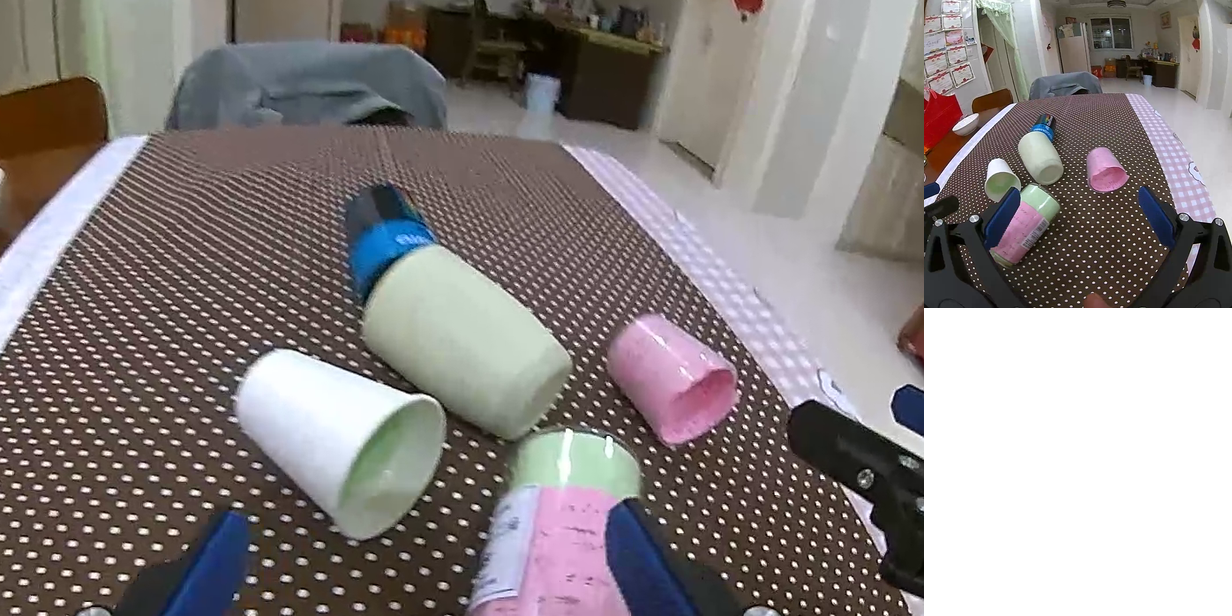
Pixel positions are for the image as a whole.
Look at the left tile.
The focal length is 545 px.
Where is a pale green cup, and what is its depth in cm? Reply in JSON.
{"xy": [464, 350], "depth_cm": 28.2}
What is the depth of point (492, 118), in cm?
333.7
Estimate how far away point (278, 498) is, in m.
0.27
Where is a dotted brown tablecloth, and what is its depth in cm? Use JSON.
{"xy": [173, 323], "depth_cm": 35.8}
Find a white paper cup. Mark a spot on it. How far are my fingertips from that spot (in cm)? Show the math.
Where the fingertips would meet: pixel (422, 508), depth: about 13.1 cm
White paper cup: pixel (345, 452), depth: about 21.7 cm
Ahead = object depth - fingertip depth = 21.7 - 13.1 = 8.6 cm
Right of the fingertips: about -3.1 cm
Down from the fingertips: about 0.0 cm
Total distance = sqrt(ahead^2 + right^2 + down^2) = sqrt(8.6^2 + (-3.1)^2 + 0.0^2) = 9.1 cm
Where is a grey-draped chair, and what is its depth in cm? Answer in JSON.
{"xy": [309, 85], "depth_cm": 87.5}
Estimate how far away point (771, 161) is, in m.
2.58
